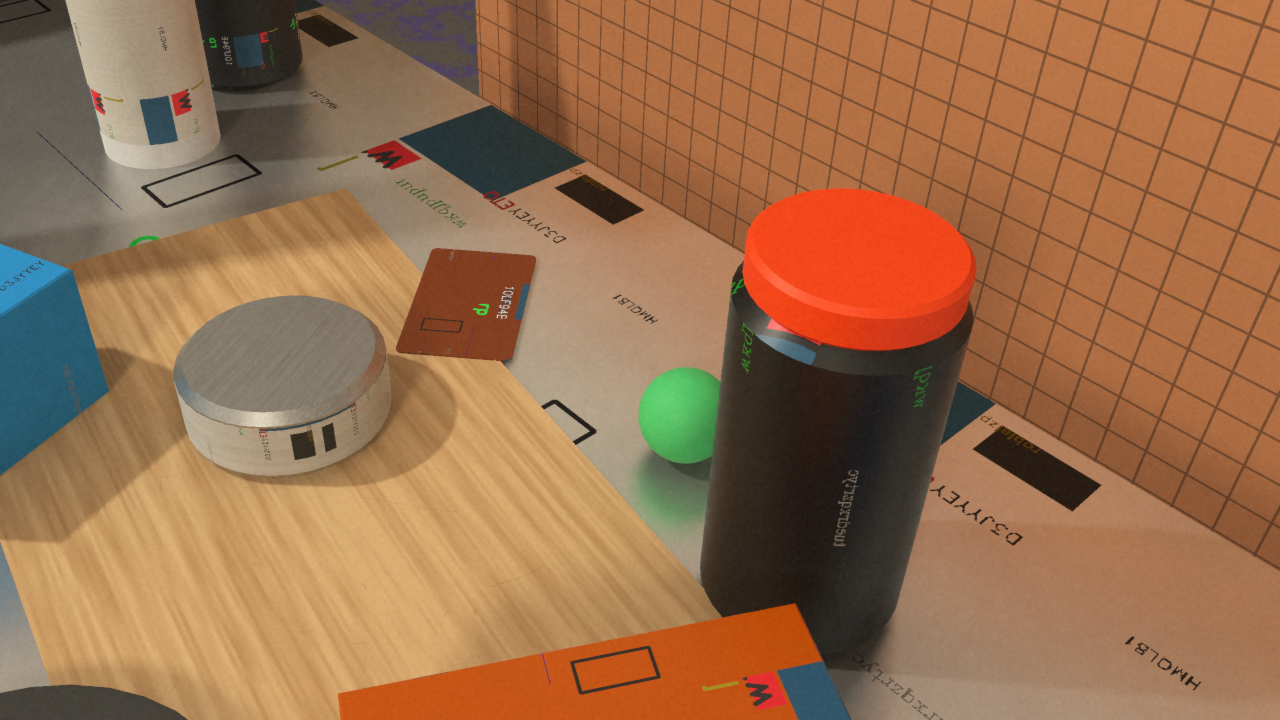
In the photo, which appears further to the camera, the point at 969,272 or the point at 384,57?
the point at 384,57

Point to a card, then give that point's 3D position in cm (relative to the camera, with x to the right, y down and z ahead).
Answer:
(468, 305), at (-8.3, -2.6, 58.7)

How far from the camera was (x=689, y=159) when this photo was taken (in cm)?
101.5

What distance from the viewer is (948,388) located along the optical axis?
0.369m

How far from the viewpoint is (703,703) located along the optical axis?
33.5cm

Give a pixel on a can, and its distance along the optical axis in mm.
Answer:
(283, 386), 482 mm

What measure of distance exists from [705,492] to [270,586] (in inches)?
6.81

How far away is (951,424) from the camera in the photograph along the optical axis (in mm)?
538

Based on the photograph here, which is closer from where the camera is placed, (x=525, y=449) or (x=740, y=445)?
(x=740, y=445)

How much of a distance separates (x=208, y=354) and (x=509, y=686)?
0.232 m

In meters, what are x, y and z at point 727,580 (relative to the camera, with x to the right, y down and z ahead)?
(0.031, 0.077, 0.426)

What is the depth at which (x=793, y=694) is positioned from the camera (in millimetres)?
338

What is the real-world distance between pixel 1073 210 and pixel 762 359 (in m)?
0.477

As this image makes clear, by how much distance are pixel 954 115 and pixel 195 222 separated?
47.8 cm

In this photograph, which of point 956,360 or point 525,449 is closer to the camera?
point 956,360

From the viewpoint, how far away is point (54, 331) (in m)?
0.488

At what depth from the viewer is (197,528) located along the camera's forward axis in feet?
1.538

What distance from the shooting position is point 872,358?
1.144 ft

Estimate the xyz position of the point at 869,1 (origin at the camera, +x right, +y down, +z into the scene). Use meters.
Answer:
(0.154, -0.240, 0.814)
